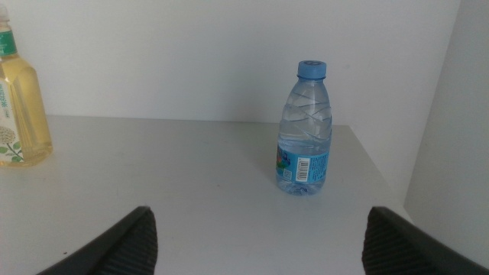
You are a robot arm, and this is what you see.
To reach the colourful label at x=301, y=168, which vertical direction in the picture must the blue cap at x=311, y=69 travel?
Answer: down
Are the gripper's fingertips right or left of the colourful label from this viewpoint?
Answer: left
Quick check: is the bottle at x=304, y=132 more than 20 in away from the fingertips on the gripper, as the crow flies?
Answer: no
